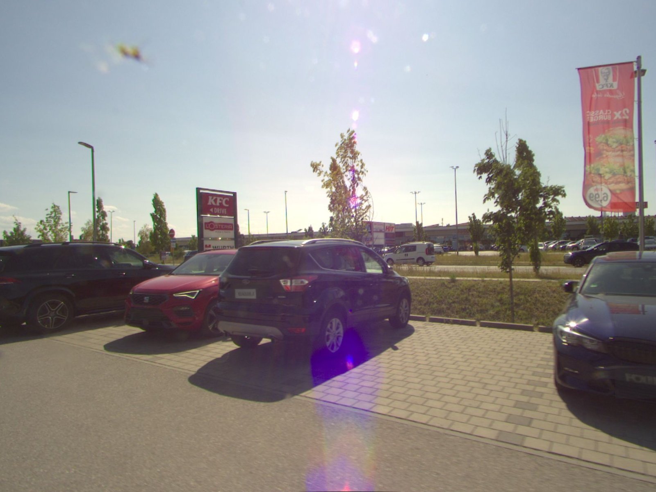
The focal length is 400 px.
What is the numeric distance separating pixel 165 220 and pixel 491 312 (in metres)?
32.8

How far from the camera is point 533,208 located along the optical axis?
35.9 feet

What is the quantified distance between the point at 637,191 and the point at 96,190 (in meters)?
20.3

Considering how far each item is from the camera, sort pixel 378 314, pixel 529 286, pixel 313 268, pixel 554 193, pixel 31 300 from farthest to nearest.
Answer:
pixel 529 286
pixel 554 193
pixel 31 300
pixel 378 314
pixel 313 268

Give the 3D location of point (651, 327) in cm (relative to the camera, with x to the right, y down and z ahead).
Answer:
(289, 70, 344)

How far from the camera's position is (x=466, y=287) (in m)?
15.6

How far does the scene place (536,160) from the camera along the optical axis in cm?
1888

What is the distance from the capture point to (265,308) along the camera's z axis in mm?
5338

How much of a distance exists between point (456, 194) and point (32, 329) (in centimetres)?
4557

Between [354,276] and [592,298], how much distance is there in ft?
10.5

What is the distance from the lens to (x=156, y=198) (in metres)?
38.2

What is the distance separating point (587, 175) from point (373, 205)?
21.4ft

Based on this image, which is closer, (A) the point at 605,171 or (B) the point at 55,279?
(B) the point at 55,279

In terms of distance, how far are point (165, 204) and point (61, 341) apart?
110 ft

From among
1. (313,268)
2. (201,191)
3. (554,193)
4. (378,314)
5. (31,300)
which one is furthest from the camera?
(201,191)

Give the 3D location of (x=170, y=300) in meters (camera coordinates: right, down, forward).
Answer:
(-2.69, 0.90, 7.03)

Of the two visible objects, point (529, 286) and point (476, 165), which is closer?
point (476, 165)

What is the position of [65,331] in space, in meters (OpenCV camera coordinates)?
(-5.29, 1.67, 8.40)

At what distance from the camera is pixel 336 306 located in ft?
19.9

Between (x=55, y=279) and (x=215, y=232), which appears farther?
(x=215, y=232)

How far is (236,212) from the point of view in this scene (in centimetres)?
2238

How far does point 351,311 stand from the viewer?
618 cm

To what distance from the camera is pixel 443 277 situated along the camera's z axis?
20.0 metres
